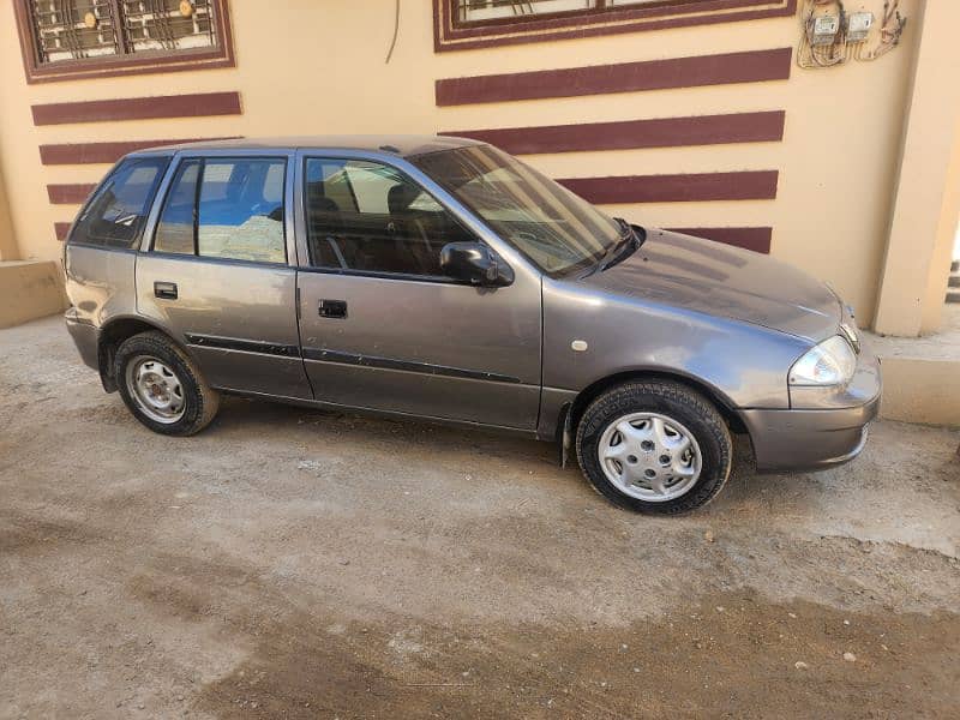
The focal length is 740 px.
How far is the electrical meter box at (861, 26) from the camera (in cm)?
479.7
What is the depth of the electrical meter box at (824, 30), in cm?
489.5
